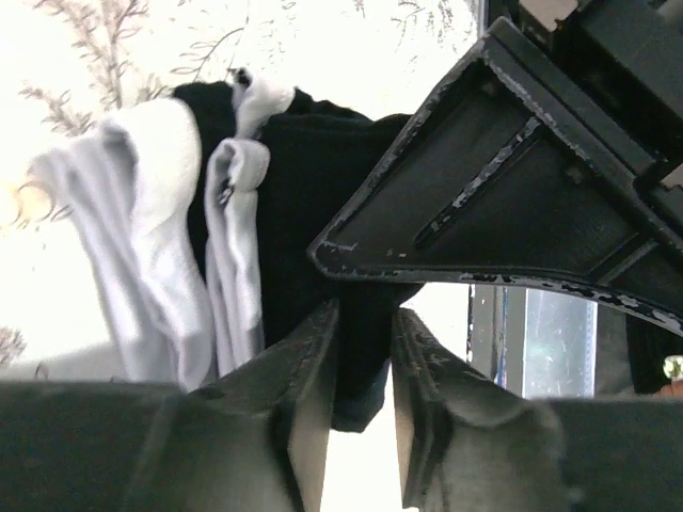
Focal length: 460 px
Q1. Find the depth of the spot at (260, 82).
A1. Depth: 0.131 meters.

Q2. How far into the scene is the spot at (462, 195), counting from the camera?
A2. About 0.122 meters.

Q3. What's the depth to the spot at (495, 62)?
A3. Close to 0.103 meters.

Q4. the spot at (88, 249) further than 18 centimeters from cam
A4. no

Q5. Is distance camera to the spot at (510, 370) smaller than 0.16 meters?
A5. no

